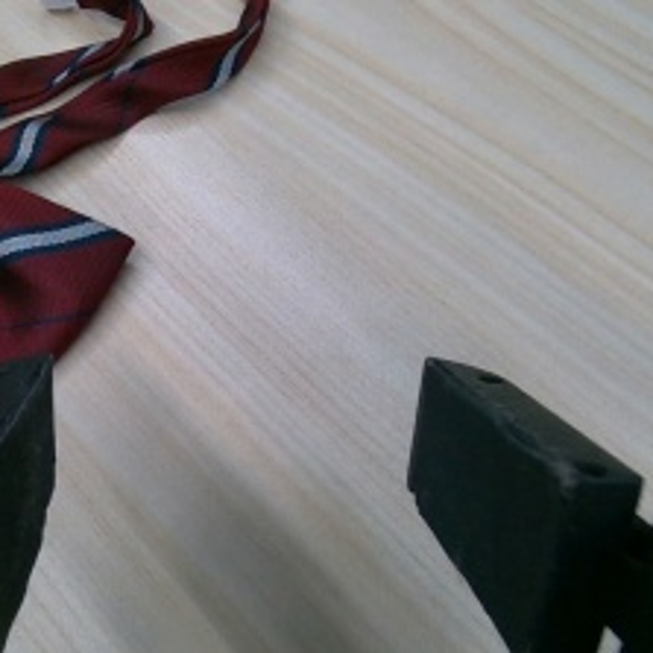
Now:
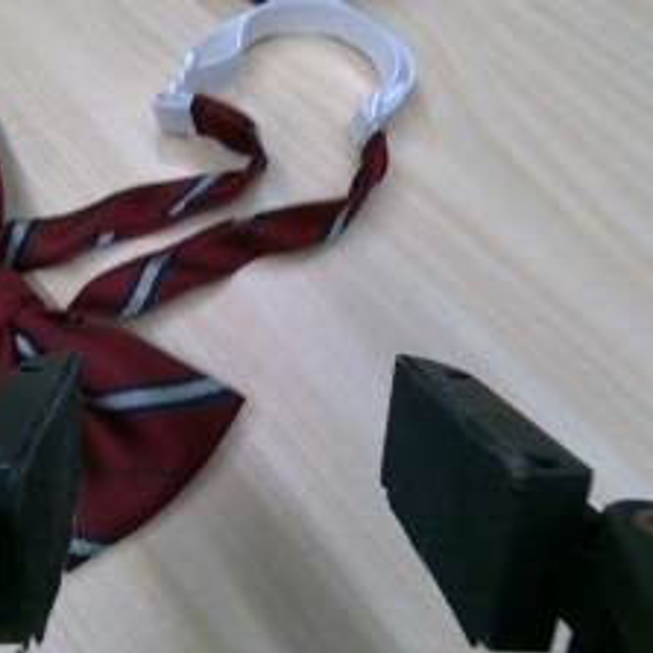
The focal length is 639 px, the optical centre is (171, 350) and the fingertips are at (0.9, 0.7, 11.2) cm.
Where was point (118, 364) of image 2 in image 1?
out of view
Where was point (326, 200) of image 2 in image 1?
[208, 44]
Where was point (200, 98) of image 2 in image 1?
out of view
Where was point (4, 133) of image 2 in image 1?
out of view
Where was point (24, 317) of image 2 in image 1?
out of view
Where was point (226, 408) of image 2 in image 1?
[115, 248]
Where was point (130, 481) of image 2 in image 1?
[15, 333]
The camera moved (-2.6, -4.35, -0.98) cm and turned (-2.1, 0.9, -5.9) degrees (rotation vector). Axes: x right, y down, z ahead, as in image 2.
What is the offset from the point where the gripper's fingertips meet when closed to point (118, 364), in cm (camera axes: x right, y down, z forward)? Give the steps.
Same point in image 1: out of view, so can't triangulate
Depth ≈ 15.3 cm
Right of the camera = (x − centre x) × depth ÷ focal length = (118 − 171) × 15.3 ÷ 639 = -1.3 cm
Down from the camera = (y − centre y) × depth ÷ focal length = (364 − 350) × 15.3 ÷ 639 = 0.3 cm
From the fingertips = (right, down, depth) − fingertips = (-1.3, 0.3, 15.3) − (0.9, 0.7, 11.2) = (-2.2, -0.4, 4.1) cm
Between the fingers? no
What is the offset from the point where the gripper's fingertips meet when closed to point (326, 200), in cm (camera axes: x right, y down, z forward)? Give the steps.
Same point in image 1: (208, 44)
Lens distortion: small
Without the rotation = (208, 44) rotated by (2.1, -0.9, 5.9) degrees = (232, 20)
Disparity in y = 20 − 200 = -180 px
Pixels from centre = 20 − 350 = -330 px
Depth = (focal length × move down − pixels from centre × move ahead) ÷ disparity = (639 × (-4.35) − (-330) × (-0.98)) ÷ (-180) = (-2779.65 − 323.4) ÷ (-180) = -3103.05 ÷ (-180) = 17.2 cm
Right of the camera = (x − centre x) × depth ÷ focal length = (326 − 171) × 17.2 ÷ 639 = 4.2 cm
Down from the camera = (y − centre y) × depth ÷ focal length = (200 − 350) × 17.2 ÷ 639 = -4.0 cm
From the fingertips = (right, down, depth) − fingertips = (4.2, -4.0, 17.2) − (0.9, 0.7, 11.2) = (3.3, -4.7, 6.0) cm
Between the fingers? no
